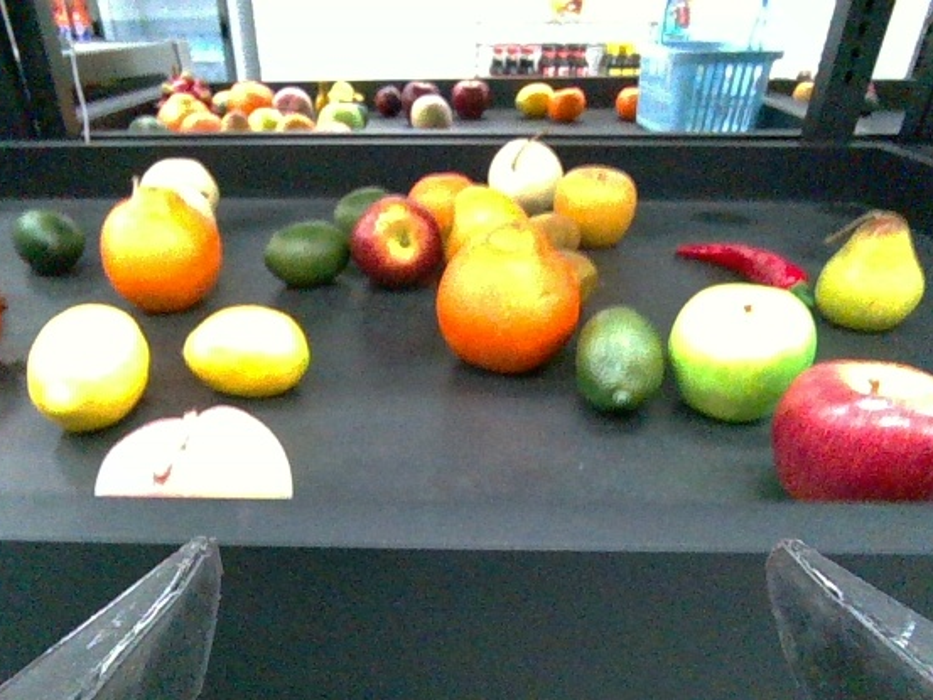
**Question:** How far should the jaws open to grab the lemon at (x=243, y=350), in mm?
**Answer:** 82

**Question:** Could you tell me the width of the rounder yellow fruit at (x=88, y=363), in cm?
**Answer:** 7

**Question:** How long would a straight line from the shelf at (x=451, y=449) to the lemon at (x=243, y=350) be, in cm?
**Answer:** 15

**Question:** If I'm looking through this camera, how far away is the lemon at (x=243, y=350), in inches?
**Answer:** 17

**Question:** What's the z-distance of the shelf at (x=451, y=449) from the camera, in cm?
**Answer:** 40

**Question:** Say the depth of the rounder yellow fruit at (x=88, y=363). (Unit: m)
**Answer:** 0.39

